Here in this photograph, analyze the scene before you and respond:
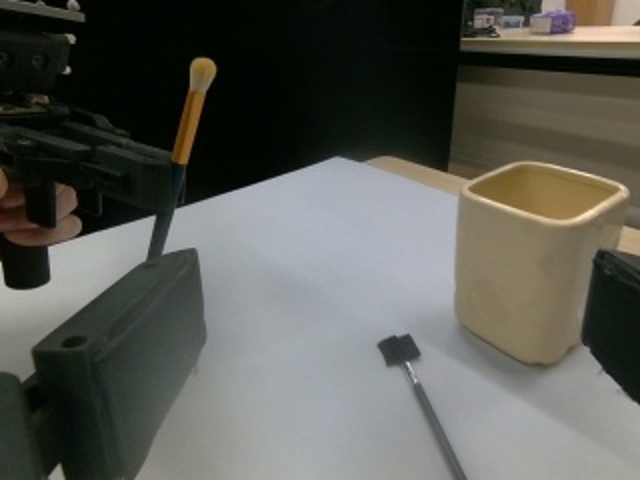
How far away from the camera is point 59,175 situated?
0.689 ft

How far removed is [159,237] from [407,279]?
8.96 inches

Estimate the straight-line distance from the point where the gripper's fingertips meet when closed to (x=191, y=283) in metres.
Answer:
0.050

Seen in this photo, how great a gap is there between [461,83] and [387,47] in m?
0.572

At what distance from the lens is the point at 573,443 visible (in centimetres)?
22.7

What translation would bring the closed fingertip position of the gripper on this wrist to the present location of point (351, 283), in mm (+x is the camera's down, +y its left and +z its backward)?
(32, -10, -276)

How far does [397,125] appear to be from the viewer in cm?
129.9

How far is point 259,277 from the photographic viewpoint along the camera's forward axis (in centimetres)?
41.3

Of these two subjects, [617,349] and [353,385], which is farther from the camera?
[353,385]

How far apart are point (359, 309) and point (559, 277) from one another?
16.0 centimetres

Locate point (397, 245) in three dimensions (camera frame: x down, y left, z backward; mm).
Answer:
(5, -79, -436)

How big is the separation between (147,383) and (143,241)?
47.0 centimetres

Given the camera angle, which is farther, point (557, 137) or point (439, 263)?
point (557, 137)

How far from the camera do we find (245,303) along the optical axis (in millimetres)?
380

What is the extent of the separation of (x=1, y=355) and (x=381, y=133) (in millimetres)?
1089

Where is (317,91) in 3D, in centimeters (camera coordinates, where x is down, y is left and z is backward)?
(-38.1, 0.6, -111.4)

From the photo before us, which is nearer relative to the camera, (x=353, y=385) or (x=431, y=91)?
(x=353, y=385)

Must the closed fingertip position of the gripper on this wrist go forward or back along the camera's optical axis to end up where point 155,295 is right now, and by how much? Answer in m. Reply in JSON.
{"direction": "back", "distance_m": 0.037}

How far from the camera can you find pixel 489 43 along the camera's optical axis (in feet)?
4.725

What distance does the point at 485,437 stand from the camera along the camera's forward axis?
23.8 cm

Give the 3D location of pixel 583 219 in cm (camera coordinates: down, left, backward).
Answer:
(-1.1, -14.2, -22.3)

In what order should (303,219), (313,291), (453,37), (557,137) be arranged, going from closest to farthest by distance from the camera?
(313,291)
(303,219)
(453,37)
(557,137)

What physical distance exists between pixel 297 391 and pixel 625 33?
1.676 metres

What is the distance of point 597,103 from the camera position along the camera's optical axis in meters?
1.284

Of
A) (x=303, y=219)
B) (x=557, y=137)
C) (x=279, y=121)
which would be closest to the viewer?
(x=303, y=219)

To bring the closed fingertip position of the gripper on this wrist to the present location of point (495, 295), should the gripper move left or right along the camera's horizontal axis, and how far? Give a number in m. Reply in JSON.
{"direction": "right", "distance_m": 0.095}

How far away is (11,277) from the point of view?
27.5cm
